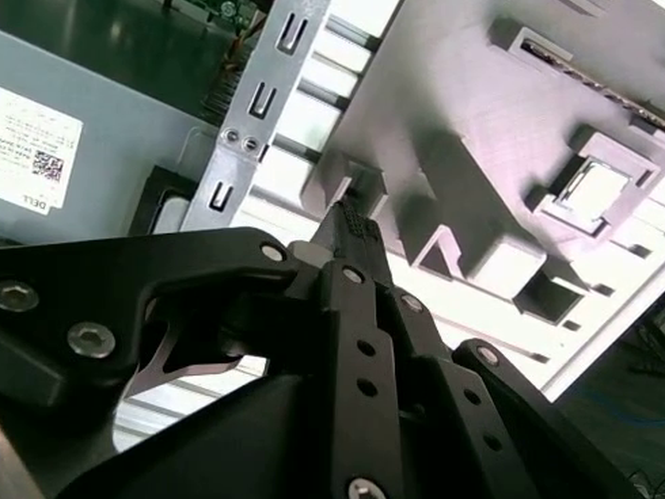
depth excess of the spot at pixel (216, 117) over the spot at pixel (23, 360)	0.128 metres
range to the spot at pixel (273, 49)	0.163 metres
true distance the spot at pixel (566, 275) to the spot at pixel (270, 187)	0.216 metres
